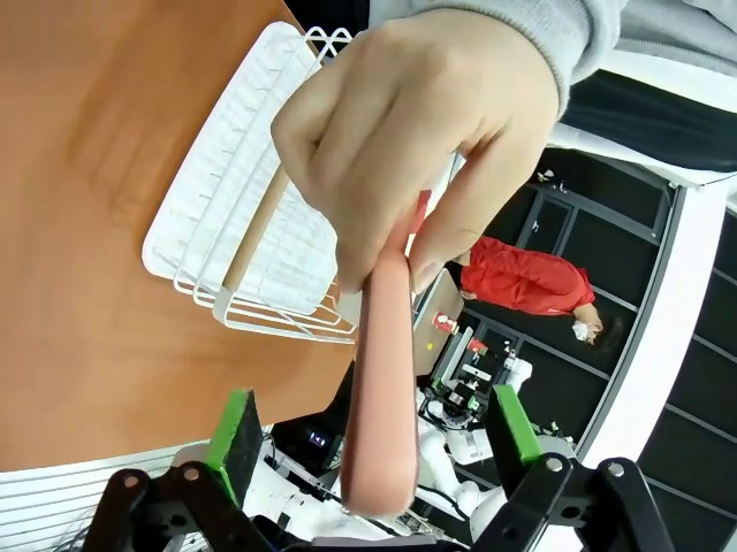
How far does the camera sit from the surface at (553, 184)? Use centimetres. Looks like 472 centimeters.
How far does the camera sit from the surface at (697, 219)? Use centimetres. Looks like 362 centimeters.
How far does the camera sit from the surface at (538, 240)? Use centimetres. Looks like 477 centimeters.
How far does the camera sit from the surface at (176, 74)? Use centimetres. Looks like 32 centimeters.
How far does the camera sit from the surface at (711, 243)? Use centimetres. Looks like 351 centimeters.
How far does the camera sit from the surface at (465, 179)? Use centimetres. Looks like 16 centimeters.
